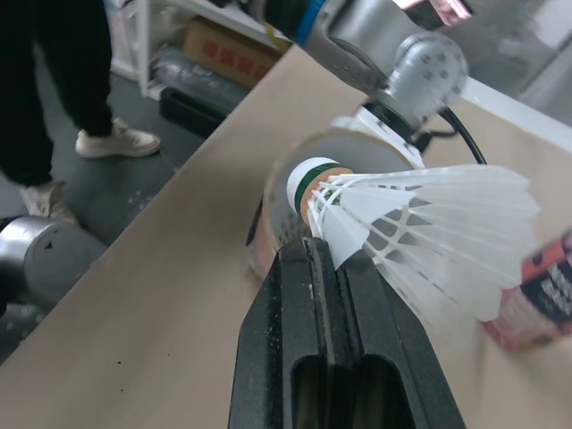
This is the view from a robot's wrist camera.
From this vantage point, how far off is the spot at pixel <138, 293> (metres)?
Approx. 0.231 metres

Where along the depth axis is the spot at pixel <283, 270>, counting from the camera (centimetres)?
Approx. 7.1 centimetres

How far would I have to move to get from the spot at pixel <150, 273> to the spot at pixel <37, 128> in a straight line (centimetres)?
Approx. 84.5 centimetres

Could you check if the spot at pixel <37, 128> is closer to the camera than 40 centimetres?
No

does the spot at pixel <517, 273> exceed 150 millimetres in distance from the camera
No

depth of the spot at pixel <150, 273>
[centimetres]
Approx. 24.2 centimetres

